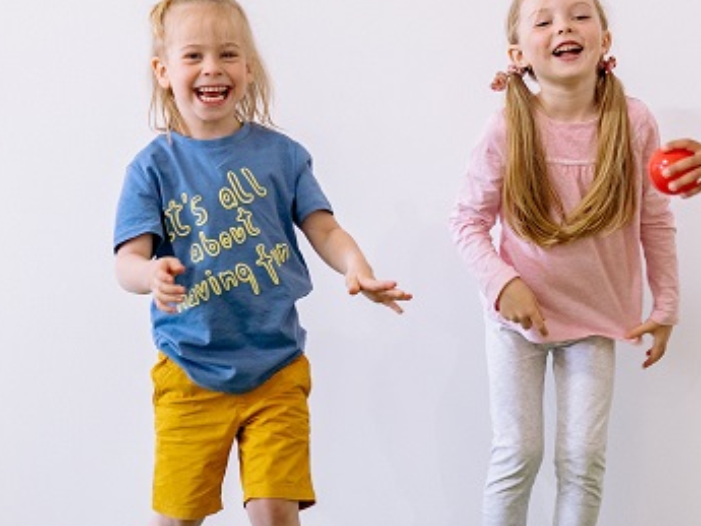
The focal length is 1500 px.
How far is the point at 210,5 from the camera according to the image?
8.42 feet

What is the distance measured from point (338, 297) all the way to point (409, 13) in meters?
0.58

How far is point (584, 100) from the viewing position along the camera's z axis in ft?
9.06

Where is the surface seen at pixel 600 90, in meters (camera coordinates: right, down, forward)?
(0.46, -0.32, 2.77)

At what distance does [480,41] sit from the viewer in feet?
9.65

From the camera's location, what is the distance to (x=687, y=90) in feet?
9.64

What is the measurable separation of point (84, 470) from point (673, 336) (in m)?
1.19

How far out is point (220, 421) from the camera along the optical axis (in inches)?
100

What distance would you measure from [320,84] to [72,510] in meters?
0.97

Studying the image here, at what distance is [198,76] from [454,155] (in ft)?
2.06

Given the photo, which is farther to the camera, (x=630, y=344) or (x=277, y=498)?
(x=630, y=344)

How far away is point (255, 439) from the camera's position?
2.53 metres

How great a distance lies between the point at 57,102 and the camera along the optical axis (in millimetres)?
2927

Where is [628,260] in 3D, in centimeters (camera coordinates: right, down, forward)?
(51, 0, 279)

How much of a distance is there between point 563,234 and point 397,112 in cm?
45

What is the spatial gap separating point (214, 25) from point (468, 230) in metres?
0.59

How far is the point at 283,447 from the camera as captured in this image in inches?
99.1

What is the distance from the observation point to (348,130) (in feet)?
9.65

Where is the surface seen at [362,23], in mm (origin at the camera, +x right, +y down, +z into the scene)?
(24, -470, 2935)
